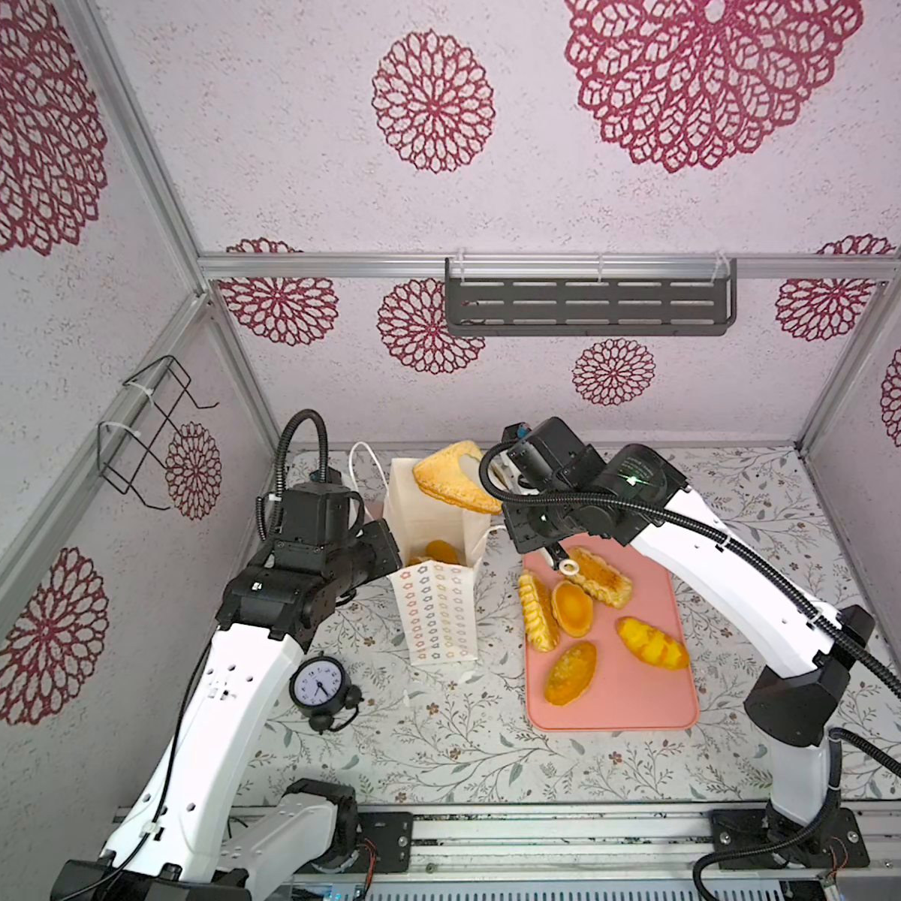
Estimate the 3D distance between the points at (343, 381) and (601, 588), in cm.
66.7
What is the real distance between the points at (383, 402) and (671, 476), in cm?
83.4
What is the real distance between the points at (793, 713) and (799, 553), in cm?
65.2
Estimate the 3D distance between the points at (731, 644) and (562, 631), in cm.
28.9
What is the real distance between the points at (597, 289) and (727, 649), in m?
0.647
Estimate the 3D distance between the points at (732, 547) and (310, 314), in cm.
88.1
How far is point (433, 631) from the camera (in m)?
0.863
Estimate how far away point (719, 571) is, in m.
0.476
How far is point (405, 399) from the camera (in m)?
1.179
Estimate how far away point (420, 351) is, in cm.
110.8
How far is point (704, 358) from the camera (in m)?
1.125
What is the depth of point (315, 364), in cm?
112.0
